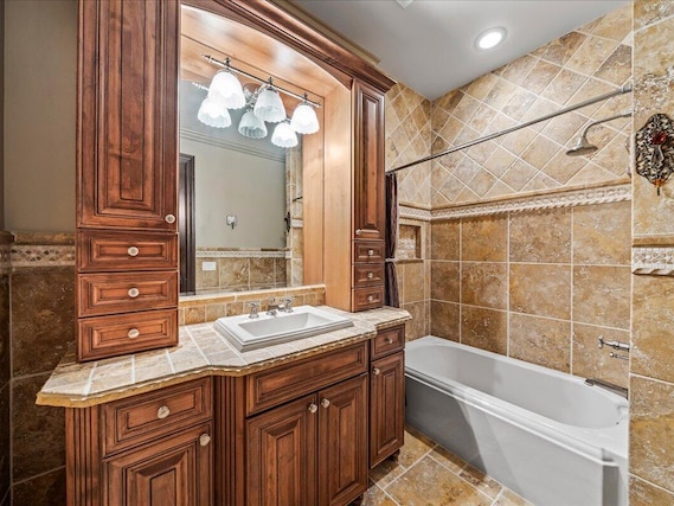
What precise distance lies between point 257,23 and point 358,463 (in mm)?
2113

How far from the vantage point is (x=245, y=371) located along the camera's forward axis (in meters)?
0.93

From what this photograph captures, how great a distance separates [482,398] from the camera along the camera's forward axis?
155 cm

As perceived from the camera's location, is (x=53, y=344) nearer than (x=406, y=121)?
Yes

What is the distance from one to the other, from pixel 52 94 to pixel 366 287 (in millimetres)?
1644

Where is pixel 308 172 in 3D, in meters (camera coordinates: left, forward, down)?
(0.18, 1.87, -0.54)

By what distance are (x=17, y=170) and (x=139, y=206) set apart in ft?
1.55

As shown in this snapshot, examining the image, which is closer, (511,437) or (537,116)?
(511,437)

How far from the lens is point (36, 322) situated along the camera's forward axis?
1074 mm

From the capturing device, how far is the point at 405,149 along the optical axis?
2416mm

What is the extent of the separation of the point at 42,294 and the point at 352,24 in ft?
6.95

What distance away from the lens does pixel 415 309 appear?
249cm

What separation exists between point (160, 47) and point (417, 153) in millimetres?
2035

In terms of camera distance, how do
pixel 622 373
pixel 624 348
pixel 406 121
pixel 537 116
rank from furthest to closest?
pixel 406 121 > pixel 537 116 > pixel 622 373 > pixel 624 348

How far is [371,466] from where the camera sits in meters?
1.43

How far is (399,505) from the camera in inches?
53.4

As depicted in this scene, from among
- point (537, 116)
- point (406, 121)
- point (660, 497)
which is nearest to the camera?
point (660, 497)

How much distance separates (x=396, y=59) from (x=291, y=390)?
7.61 feet

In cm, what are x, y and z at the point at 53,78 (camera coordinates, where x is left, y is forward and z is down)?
(109, 111, -67)

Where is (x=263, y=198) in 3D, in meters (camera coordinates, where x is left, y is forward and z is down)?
(0.45, 1.73, -0.34)

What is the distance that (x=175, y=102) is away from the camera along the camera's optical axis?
43.5 inches

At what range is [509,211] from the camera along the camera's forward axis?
208cm

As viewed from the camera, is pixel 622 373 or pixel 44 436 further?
pixel 622 373
